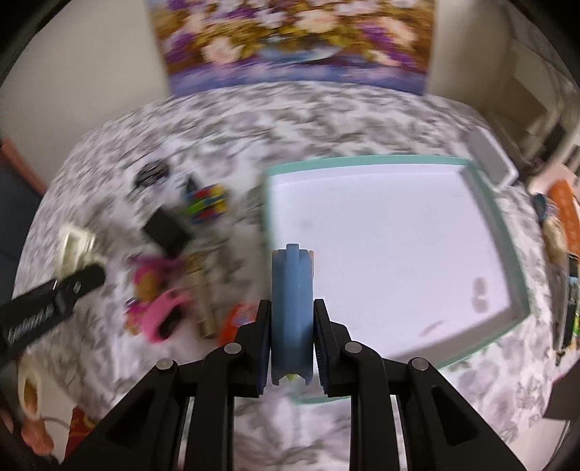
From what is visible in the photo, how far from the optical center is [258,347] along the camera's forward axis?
79mm

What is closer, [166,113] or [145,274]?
[145,274]

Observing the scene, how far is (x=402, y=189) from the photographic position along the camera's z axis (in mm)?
237

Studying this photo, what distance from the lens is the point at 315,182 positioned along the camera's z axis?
0.248 metres

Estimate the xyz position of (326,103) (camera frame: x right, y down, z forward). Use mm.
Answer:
(65, -252, 322)

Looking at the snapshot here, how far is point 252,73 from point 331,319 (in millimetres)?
480

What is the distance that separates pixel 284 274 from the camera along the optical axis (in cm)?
9.9

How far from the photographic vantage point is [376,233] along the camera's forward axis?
0.714 feet

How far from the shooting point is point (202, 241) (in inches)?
9.18

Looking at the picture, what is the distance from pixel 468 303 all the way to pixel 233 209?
0.285 metres

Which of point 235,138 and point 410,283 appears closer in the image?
point 410,283

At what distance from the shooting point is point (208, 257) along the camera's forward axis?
0.225 m

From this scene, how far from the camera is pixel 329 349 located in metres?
0.078

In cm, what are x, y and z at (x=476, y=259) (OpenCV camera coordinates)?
(22.2, 1.3, 19.4)

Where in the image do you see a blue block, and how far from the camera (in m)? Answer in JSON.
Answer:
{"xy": [292, 312], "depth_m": 0.093}

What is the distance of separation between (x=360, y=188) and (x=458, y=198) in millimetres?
144

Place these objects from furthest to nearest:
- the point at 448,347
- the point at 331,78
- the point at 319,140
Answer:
the point at 331,78 > the point at 319,140 > the point at 448,347

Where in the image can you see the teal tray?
(482,203)

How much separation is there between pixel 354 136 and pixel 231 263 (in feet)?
0.794

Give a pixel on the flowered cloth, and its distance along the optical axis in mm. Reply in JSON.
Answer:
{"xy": [326, 116], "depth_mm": 304}
